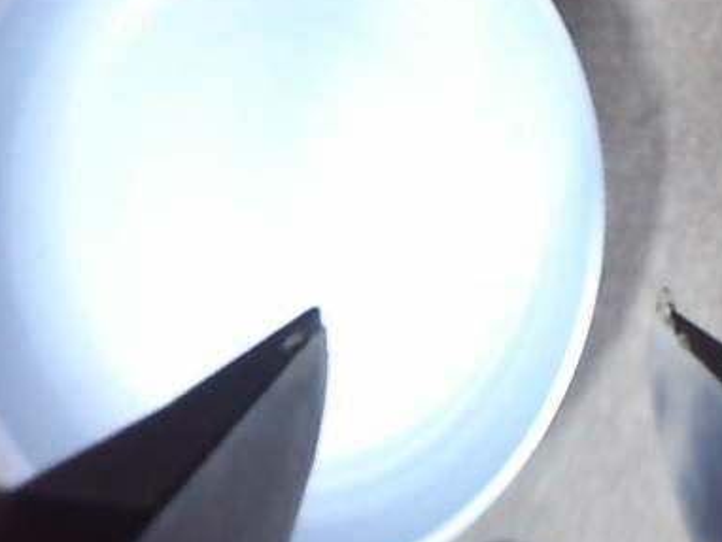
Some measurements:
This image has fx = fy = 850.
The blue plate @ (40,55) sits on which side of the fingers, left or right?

Left.

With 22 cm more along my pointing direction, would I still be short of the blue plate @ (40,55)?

Nope.

